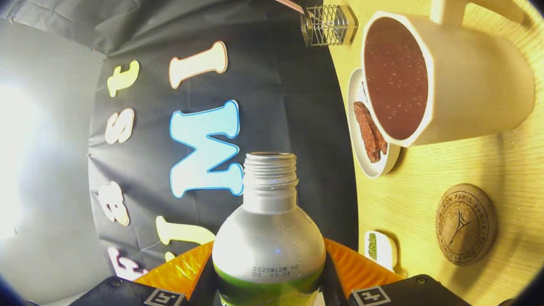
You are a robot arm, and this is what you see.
* **closer: the bottle @ (269, 251) or the surface at (339, 299):** The surface at (339, 299)
* **the surface at (412, 246) distance from lens:** 21.0cm
* **distance camera to the surface at (380, 290):** 6.4cm
* **range to the surface at (359, 8):** 27.2cm
* **the surface at (183, 204) or the surface at (143, 122) nearer camera:** The surface at (183, 204)
